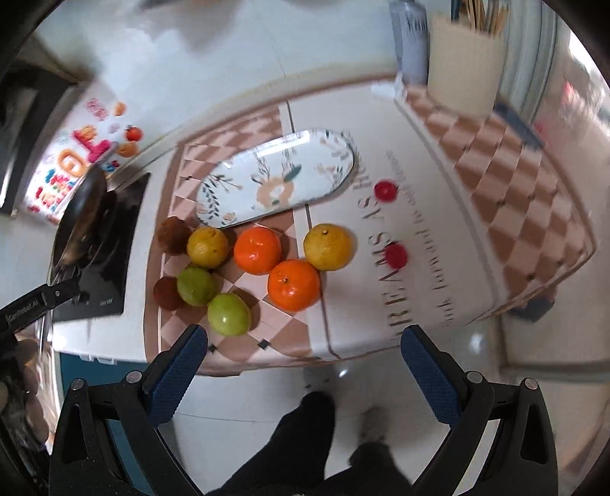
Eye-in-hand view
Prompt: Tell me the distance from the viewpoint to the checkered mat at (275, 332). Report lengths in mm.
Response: 292

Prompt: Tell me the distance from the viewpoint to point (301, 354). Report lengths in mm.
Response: 276

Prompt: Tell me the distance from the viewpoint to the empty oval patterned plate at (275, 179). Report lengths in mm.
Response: 374

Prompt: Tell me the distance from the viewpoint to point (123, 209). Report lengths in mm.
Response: 516

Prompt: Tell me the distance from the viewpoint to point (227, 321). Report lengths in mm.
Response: 266

